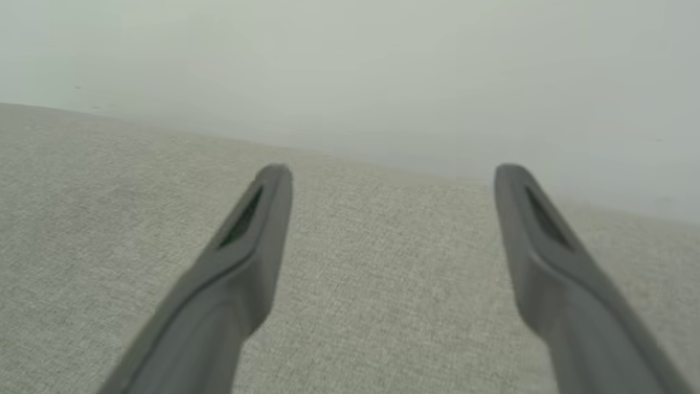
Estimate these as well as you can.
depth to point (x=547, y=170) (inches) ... 20.4
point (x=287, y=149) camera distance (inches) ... 16.9
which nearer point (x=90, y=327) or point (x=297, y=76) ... point (x=90, y=327)
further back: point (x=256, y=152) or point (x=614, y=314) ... point (x=256, y=152)
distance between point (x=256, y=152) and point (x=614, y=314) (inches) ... 14.9
